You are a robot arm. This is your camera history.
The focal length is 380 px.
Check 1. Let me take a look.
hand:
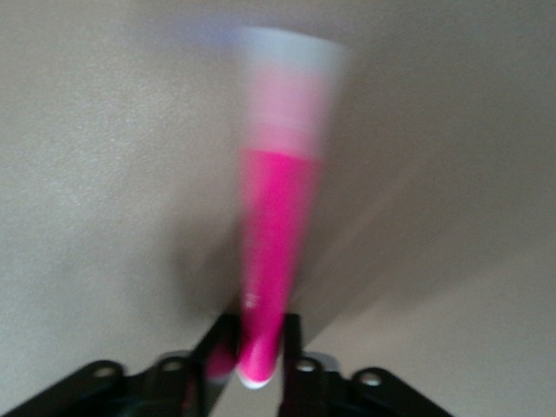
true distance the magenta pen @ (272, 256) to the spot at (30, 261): 9.2 cm
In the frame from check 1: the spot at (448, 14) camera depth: 11.8 cm
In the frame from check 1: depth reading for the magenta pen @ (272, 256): 14.1 cm
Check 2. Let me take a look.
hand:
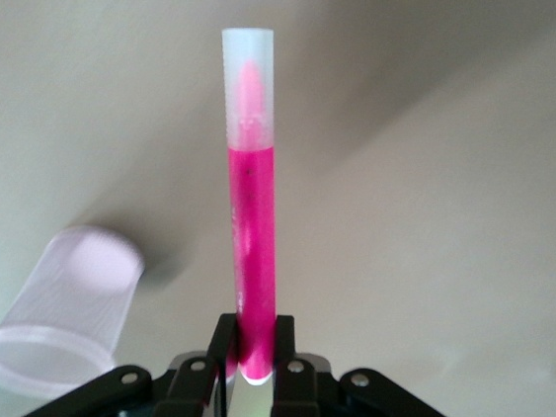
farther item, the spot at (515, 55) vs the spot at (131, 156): The spot at (131, 156)
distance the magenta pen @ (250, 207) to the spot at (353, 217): 20.7 cm
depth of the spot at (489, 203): 31.0 cm
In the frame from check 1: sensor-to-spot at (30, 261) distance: 14.5 cm
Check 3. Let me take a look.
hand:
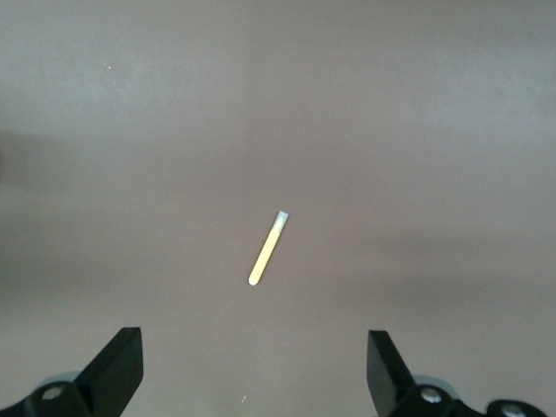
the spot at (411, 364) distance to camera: 67.8 cm
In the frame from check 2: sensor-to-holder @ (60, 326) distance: 26.2 cm
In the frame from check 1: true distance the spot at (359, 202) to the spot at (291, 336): 5.5 cm
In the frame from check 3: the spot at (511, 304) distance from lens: 66.0 cm
